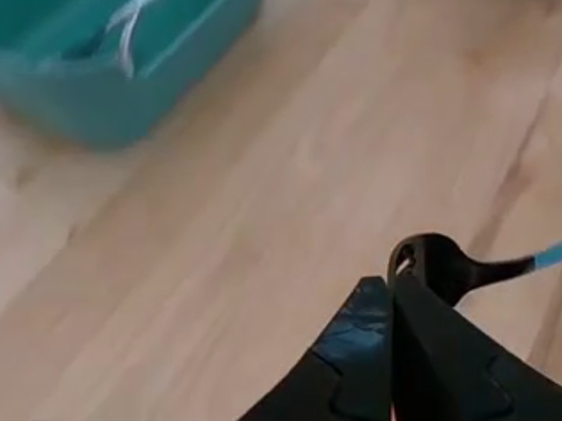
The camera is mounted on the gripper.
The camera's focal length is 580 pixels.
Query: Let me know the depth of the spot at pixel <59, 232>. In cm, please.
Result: 32.1 cm
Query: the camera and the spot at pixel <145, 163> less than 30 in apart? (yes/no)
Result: Yes
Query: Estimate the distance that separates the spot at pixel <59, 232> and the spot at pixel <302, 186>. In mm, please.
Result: 135 mm
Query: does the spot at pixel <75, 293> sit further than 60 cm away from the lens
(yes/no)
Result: No
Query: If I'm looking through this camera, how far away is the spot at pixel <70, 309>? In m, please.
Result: 0.296 m
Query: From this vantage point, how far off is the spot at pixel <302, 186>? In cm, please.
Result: 33.2 cm
